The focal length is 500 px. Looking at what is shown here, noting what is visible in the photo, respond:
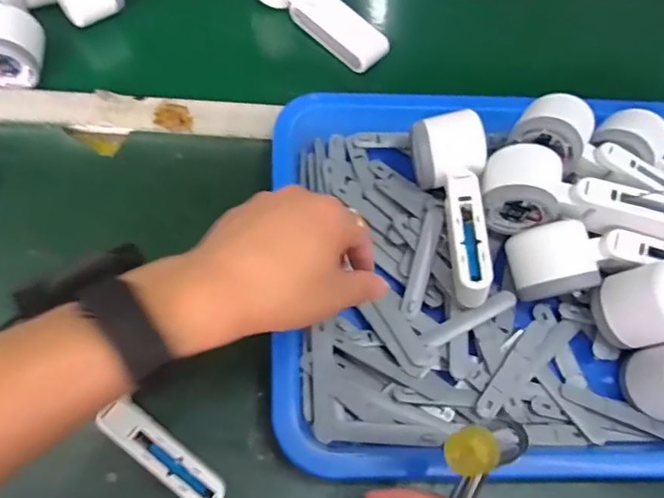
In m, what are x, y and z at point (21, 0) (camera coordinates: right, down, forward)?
(-0.316, -0.250, 0.507)

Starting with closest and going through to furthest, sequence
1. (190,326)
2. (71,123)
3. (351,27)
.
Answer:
(190,326), (71,123), (351,27)

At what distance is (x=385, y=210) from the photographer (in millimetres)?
444

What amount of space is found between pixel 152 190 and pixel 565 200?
1.156ft

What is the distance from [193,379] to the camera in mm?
373

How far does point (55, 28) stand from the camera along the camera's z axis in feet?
1.715

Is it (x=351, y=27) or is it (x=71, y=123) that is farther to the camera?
(x=351, y=27)

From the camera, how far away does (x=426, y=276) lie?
41.7cm

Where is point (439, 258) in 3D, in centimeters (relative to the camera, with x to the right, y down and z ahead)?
(8.7, 1.0, 42.9)

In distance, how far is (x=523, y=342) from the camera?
0.410 meters

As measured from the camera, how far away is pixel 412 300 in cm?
41.1

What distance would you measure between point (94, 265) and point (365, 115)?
309 mm

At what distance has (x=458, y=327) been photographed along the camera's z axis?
40.8 centimetres

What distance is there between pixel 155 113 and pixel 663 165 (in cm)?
45.0

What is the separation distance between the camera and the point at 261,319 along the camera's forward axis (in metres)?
0.241

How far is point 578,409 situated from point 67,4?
59.7 centimetres

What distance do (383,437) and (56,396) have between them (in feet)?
0.788

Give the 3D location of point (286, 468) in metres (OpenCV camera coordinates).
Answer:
(-0.034, 0.163, 0.356)

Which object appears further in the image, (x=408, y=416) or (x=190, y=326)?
(x=408, y=416)

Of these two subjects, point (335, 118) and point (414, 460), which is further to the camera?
point (335, 118)

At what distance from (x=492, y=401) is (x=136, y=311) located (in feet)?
0.907

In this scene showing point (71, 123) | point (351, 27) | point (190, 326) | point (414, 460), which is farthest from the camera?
point (351, 27)

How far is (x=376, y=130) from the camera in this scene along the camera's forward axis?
1.593 feet
